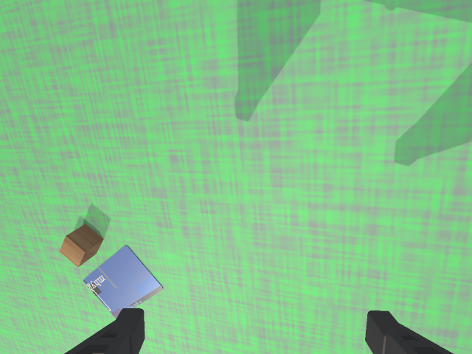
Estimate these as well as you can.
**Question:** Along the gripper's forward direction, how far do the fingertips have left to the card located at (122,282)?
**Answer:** I'd say 17.9 cm.

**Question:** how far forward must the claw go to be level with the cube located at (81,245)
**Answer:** Still 15.9 cm.

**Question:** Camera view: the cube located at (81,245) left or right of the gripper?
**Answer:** Confirmed: left.

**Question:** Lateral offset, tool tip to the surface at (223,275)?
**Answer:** It comes to 1.7 cm left.

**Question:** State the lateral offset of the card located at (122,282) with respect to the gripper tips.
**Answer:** It's 11.6 cm left.

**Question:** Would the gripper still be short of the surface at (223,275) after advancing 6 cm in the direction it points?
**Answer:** yes

